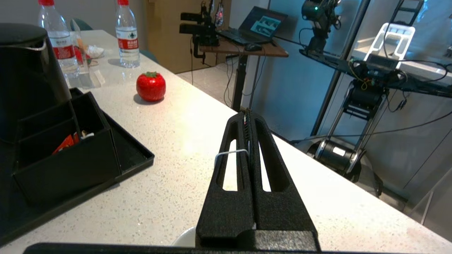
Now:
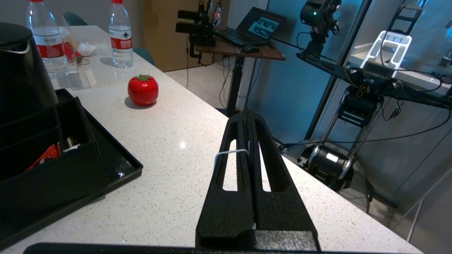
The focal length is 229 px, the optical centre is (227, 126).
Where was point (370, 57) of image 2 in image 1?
[373, 50]
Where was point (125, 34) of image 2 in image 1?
[132, 35]
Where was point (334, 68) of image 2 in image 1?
[338, 62]
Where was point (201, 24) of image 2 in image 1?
[204, 24]
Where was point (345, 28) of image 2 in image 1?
[347, 22]
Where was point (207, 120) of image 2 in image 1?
[213, 113]
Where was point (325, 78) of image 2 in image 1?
[329, 73]
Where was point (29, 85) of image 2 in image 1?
[45, 81]
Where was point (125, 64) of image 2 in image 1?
[132, 64]
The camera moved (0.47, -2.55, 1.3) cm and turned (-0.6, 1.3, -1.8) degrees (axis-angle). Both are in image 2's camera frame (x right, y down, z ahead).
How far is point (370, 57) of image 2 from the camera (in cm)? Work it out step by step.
In image 1: (373, 50)
Lens distortion: small
With the camera's turn undone = (373, 50) rotated by (0.6, -1.3, 1.8) degrees = (369, 53)
Disparity in y = 53 − 57 = -4 px, too small to triangulate
Depth by eye ≈ 107.6 cm
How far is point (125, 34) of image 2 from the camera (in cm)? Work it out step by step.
In image 1: (132, 35)
Lens distortion: small
With the camera's turn undone = (132, 35) rotated by (0.6, -1.3, 1.8) degrees = (128, 28)
Disparity in y = 28 − 34 = -6 px, too small to triangulate
Depth by eye ≈ 73.2 cm
